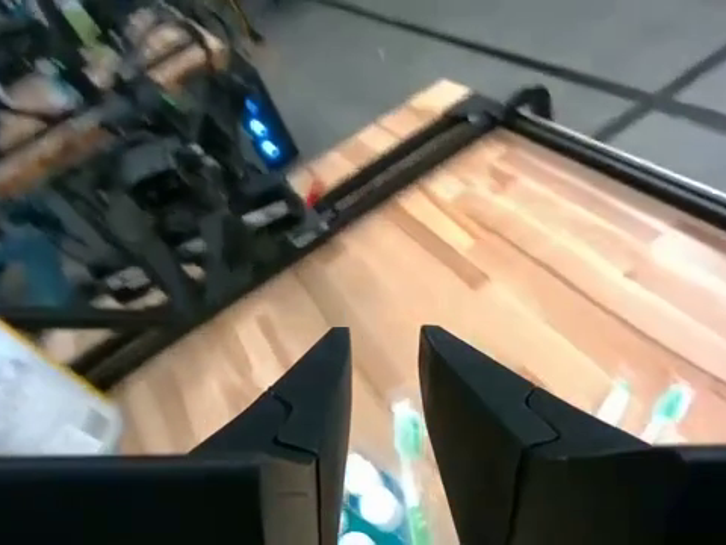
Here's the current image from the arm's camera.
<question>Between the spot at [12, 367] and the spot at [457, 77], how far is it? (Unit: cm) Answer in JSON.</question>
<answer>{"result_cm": 226.9}</answer>
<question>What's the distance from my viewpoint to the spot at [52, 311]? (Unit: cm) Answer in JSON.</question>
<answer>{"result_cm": 52.6}</answer>
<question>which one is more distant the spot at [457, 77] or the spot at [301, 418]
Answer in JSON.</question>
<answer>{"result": "spot at [457, 77]"}</answer>
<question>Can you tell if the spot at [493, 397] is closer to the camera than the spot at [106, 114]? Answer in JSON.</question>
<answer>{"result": true}</answer>
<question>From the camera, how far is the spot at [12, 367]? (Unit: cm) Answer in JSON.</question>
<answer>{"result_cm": 43.6}</answer>
